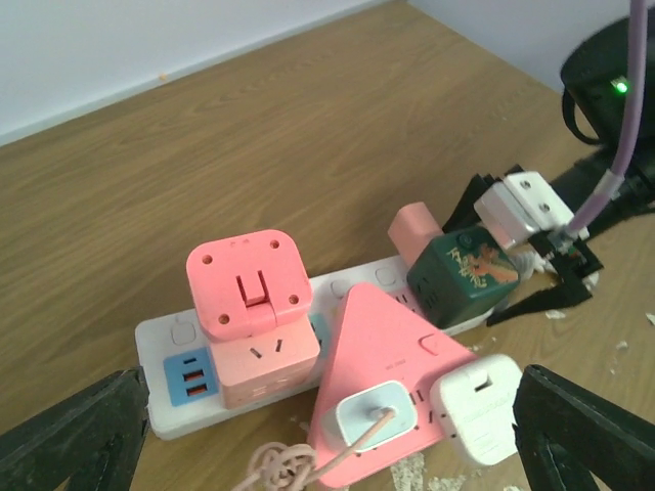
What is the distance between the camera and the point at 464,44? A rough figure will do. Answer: About 0.69 metres.
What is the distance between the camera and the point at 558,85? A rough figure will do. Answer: About 0.69 metres.
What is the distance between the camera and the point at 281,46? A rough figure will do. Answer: About 0.57 metres.
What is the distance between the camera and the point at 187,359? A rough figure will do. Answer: About 0.27 metres.
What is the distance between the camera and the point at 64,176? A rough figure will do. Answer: About 0.37 metres.
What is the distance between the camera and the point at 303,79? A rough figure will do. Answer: About 0.54 metres.
